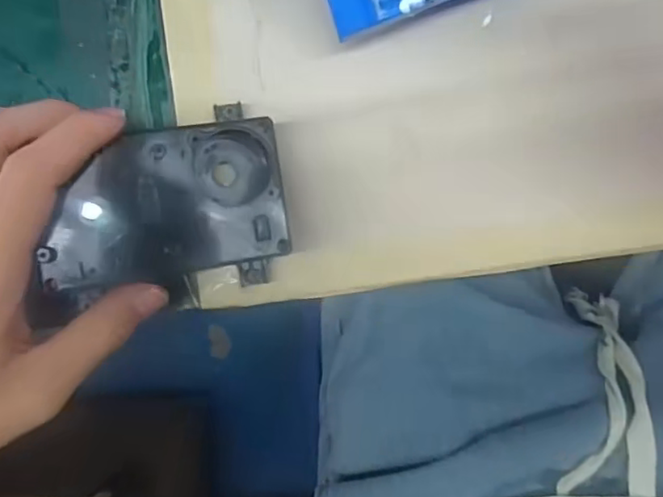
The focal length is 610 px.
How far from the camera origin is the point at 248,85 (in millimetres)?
283

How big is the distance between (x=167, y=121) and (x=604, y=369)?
355 millimetres

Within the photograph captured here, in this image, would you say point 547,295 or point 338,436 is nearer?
point 338,436

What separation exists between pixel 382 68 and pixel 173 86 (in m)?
0.102

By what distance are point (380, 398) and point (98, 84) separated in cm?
30.0

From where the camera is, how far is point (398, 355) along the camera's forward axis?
1.527 ft

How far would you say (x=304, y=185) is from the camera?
289mm

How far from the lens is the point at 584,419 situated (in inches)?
17.75

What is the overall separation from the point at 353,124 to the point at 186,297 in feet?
0.376

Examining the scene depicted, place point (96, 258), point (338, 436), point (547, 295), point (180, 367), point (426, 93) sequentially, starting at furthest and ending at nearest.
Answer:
1. point (180, 367)
2. point (547, 295)
3. point (338, 436)
4. point (426, 93)
5. point (96, 258)

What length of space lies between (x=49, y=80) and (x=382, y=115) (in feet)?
0.542

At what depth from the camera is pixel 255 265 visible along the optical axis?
0.280 metres

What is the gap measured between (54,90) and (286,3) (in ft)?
0.404

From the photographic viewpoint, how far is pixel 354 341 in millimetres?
486

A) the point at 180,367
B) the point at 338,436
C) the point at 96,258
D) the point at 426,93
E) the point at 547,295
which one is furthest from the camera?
the point at 180,367

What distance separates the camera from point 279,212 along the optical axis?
0.257 meters

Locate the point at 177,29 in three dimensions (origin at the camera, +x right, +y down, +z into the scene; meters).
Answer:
(-0.076, -0.108, 0.287)

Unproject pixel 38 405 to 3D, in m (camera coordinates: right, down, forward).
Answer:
(-0.111, 0.058, 0.231)

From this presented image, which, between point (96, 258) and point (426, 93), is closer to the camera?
point (96, 258)

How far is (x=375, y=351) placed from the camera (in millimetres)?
475

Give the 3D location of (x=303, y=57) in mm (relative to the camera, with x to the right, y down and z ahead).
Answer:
(-14, -92, 283)

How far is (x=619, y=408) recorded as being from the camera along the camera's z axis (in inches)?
17.00

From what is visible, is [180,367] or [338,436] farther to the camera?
[180,367]
